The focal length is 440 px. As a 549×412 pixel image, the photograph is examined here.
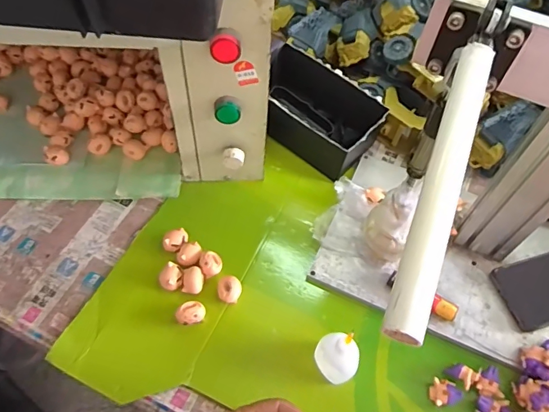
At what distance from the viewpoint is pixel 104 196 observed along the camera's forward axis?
0.563m

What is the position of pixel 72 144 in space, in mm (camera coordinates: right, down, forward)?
(-264, -80, 580)

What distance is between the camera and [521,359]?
0.468 meters

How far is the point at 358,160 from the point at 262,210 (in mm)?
151

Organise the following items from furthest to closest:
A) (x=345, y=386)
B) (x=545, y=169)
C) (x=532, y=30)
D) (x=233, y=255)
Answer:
1. (x=233, y=255)
2. (x=345, y=386)
3. (x=545, y=169)
4. (x=532, y=30)

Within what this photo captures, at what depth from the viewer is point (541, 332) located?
48.8 centimetres

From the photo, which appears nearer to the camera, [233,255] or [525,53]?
[525,53]

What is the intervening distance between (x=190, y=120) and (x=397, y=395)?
14.27 inches

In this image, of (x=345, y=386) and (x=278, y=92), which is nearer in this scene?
(x=345, y=386)

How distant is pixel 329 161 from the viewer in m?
0.564

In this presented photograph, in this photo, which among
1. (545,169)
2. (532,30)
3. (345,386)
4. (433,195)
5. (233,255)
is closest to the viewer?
(433,195)

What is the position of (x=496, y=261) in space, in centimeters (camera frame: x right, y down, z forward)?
(26.4, 6.6, 53.0)

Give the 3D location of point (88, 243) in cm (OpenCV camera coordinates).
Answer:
(-22.4, 4.5, 53.5)

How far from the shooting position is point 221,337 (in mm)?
482

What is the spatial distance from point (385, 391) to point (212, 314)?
7.87 inches

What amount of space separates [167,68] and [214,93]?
53 millimetres

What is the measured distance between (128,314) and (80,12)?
1.053ft

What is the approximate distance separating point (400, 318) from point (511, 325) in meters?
0.360

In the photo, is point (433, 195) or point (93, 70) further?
point (93, 70)

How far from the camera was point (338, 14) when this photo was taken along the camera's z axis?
660mm

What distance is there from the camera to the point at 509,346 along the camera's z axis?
480 millimetres

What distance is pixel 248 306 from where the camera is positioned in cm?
50.2

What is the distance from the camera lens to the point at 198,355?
1.545ft
